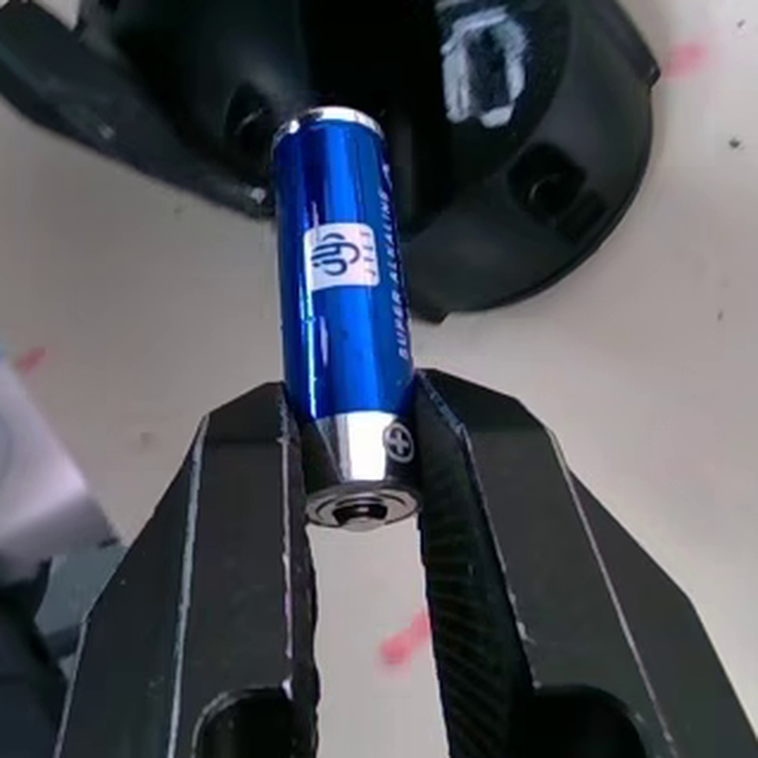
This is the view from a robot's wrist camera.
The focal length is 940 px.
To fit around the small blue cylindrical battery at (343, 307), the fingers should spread 1.5 cm.
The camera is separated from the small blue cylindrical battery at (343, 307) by 10.2 cm.
